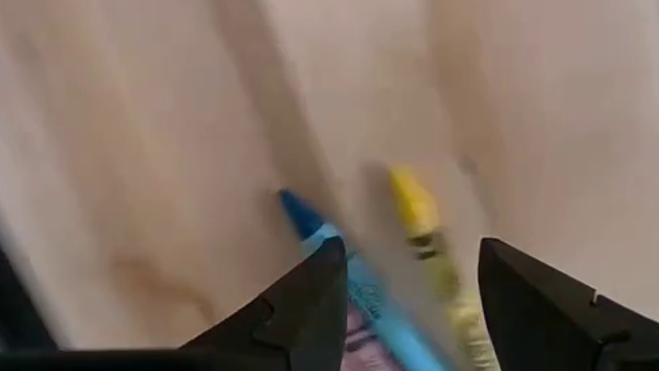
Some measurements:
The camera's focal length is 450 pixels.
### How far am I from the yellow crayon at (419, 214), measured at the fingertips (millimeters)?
11 mm

